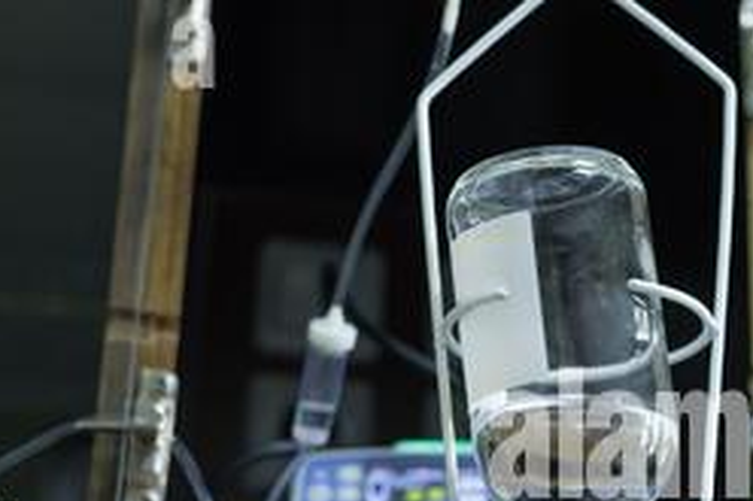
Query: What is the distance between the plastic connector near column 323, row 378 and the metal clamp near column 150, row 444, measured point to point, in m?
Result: About 0.146 meters
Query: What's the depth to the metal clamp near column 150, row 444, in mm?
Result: About 1097 millimeters
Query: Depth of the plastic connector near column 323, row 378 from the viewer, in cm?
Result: About 122.3 centimeters
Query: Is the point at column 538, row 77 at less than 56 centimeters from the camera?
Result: No
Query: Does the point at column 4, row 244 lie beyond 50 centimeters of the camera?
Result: Yes
